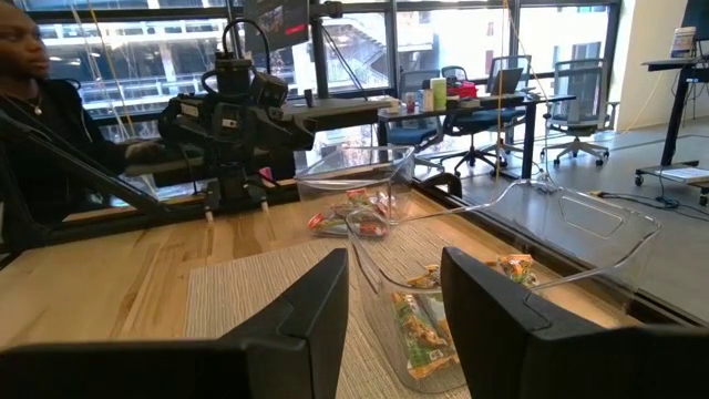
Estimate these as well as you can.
From the lens, the spot at pixel (188,268) is about 0.52 m away.
The camera depth at the spot at pixel (140,26) is 3.09 m.
Along the camera's viewing axis, the spot at pixel (474,108) is 2.61 m out.
